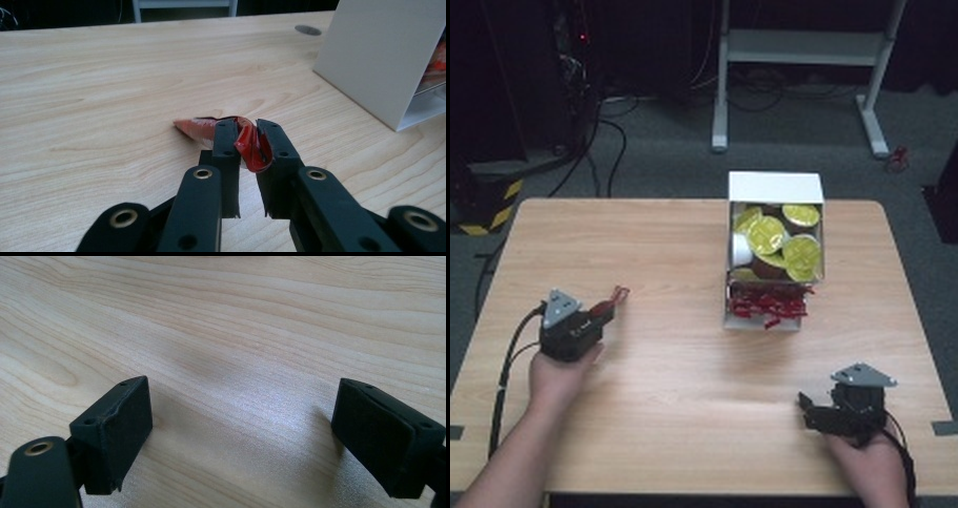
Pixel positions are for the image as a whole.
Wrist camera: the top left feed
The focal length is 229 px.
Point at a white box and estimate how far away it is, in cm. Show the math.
Location: (379, 58)
Endpoints: (315, 65), (426, 65)
Span in the image = 426 - 315 = 111 px
Real span ≈ 11.5 cm
Depth = focal length × real span / span in the image = 229 × 11.5 / 111 = 23.7 cm
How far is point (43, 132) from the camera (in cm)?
18.0
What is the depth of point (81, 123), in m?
0.191
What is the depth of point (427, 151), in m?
0.211
